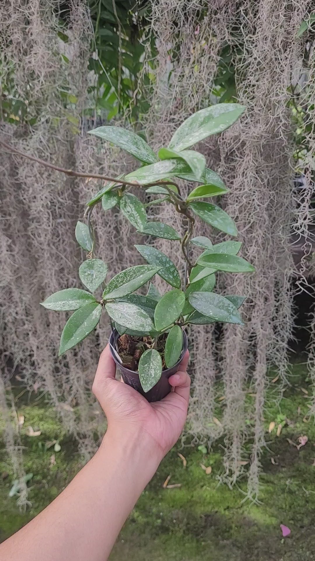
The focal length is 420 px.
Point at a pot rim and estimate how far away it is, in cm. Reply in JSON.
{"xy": [136, 372], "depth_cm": 48.6}
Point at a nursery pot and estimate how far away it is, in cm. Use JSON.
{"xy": [134, 375], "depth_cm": 49.2}
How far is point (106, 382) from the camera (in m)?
0.542
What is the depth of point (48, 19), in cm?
62.3
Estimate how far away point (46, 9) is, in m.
0.612
